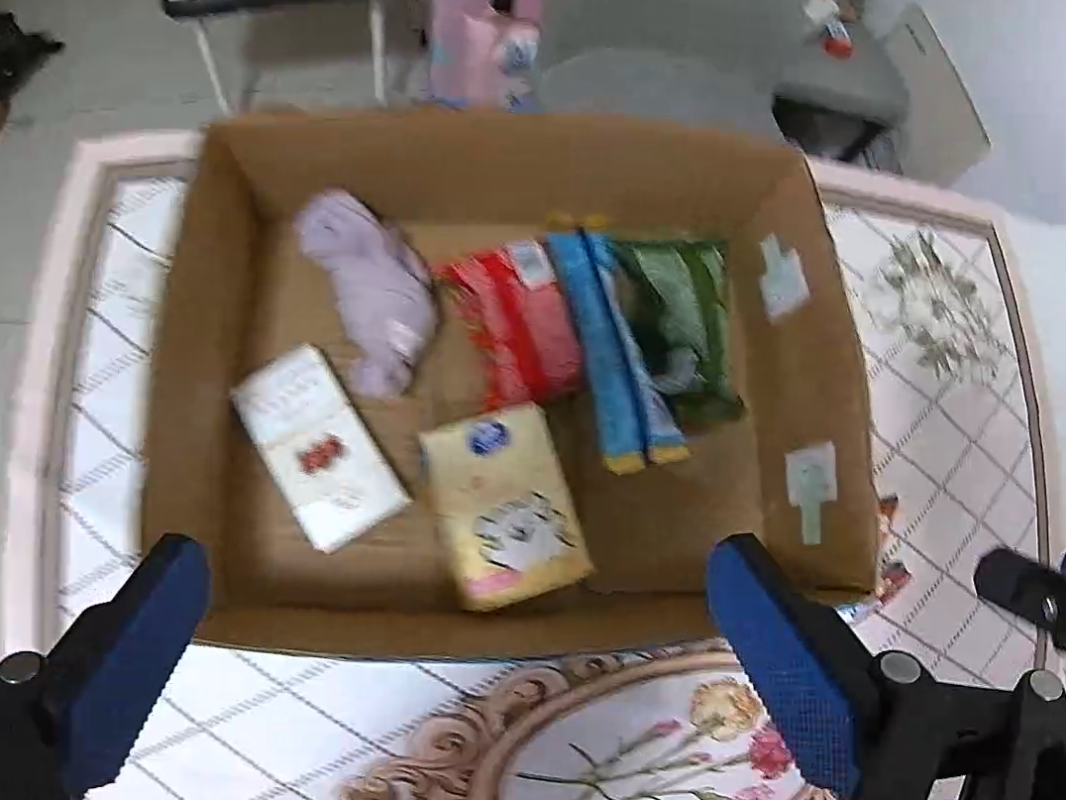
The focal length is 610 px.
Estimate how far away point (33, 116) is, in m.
1.287
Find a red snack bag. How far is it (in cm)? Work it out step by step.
Position in the image: (508, 295)
Opposite edges: (487, 251), (543, 401)
Size in pixels = √((543 − 487)² + (401 − 251)²) = 160 px
Real size ≈ 9.4 cm
Depth = focal length × real size ÷ size in pixels = 610 × 9.4 ÷ 160 = 35.8 cm
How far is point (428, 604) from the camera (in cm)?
31.7
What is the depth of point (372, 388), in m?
0.321
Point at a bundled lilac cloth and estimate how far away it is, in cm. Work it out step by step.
Position in the image: (381, 282)
Opposite edges: (339, 191), (409, 380)
Size in pixels = √((409 − 339)² + (380 − 191)²) = 202 px
Real size ≈ 11.5 cm
Depth = focal length × real size ÷ size in pixels = 610 × 11.5 ÷ 202 = 34.7 cm
